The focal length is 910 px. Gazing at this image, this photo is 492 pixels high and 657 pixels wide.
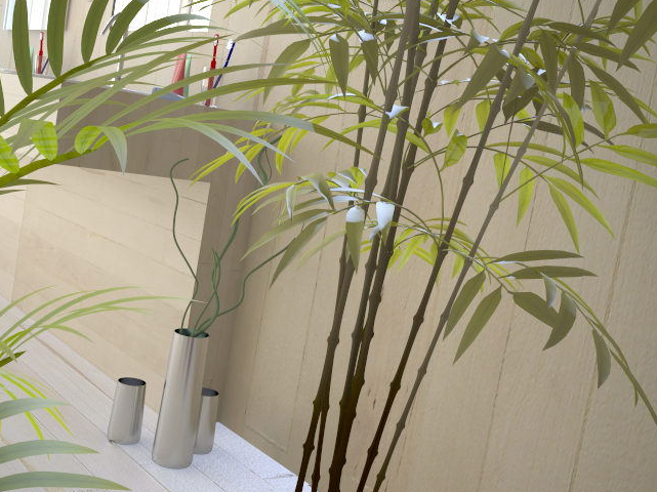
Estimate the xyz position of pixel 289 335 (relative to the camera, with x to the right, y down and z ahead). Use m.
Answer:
(-0.09, 0.21, 2.08)

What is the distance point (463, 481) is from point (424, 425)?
0.43ft

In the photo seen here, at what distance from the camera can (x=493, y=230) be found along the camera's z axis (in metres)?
1.63

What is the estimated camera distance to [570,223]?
4.12 feet

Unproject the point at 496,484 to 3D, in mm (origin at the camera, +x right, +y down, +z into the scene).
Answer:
(289, 411, 1592)

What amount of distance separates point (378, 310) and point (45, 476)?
1198 mm

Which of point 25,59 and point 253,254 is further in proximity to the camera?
point 253,254

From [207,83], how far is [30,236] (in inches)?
45.1

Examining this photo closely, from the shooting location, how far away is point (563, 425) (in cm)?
149

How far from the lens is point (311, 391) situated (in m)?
2.01

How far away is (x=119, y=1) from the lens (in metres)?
2.92

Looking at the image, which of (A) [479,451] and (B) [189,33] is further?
(B) [189,33]

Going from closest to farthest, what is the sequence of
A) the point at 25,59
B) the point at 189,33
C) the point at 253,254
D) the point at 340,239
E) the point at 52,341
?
1. the point at 25,59
2. the point at 340,239
3. the point at 253,254
4. the point at 189,33
5. the point at 52,341

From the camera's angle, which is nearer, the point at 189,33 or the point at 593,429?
the point at 593,429

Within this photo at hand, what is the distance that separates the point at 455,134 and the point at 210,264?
1.28 meters

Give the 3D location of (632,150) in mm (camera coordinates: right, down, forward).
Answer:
(291, -92, 887)

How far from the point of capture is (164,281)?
2279 millimetres

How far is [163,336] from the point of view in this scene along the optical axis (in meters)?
2.27

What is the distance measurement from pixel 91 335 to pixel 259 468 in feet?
2.67

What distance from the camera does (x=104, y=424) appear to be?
212 centimetres

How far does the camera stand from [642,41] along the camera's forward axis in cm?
76

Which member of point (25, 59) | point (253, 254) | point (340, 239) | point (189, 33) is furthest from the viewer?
point (189, 33)

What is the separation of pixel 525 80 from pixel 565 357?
0.81m
